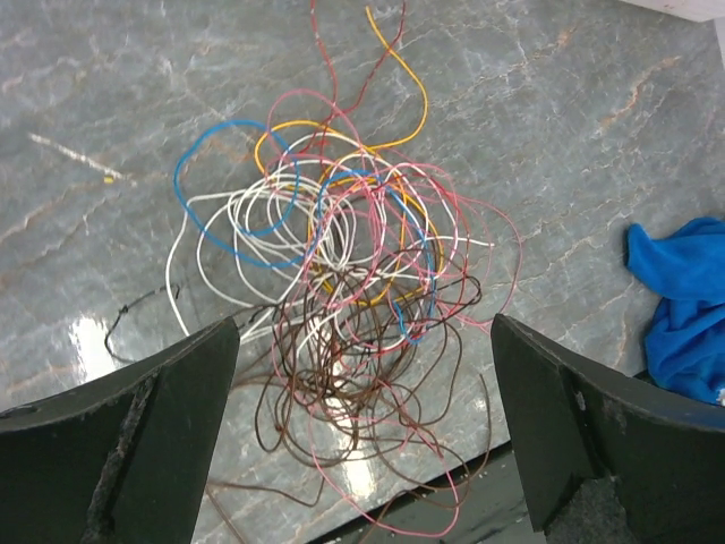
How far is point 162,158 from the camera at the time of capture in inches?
12.31

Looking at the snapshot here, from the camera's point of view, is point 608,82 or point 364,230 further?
point 608,82

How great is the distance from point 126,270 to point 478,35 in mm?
372

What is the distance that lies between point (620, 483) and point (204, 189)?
0.31 meters

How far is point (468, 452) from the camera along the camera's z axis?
1.296 ft

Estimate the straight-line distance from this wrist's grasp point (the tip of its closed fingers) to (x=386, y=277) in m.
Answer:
0.22

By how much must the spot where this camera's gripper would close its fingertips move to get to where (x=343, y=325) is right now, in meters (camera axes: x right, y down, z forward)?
(-0.018, 0.023, 0.205)

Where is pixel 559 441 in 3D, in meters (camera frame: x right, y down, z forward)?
(0.042, 0.037, 0.097)

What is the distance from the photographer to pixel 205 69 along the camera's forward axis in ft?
1.07

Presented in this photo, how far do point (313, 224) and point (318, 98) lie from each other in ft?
0.34

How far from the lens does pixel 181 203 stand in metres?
0.32

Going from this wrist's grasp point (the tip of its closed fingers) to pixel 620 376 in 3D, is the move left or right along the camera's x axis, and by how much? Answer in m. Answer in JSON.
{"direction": "right", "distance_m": 0.054}

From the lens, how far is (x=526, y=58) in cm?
44.2

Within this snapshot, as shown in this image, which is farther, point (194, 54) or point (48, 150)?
point (194, 54)

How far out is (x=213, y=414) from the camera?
125mm

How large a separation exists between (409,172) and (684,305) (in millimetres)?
346

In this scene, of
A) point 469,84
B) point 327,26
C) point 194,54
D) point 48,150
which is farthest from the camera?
point 469,84

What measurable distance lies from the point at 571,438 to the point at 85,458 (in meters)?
0.09

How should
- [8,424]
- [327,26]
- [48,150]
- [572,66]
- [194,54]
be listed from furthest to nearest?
[572,66]
[327,26]
[194,54]
[48,150]
[8,424]

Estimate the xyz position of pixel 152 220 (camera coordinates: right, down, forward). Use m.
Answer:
(-0.152, -0.037, 0.309)

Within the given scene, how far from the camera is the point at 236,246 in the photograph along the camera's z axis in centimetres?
32.8

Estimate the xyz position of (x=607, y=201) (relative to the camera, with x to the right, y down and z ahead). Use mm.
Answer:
(257, -78, 474)

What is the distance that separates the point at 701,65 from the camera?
0.55 meters

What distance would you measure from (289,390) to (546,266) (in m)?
0.27

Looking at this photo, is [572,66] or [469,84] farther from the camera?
[572,66]

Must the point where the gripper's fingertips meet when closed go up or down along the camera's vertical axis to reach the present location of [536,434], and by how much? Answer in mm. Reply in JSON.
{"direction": "down", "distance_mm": 22}

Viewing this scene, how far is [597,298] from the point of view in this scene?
0.46 metres
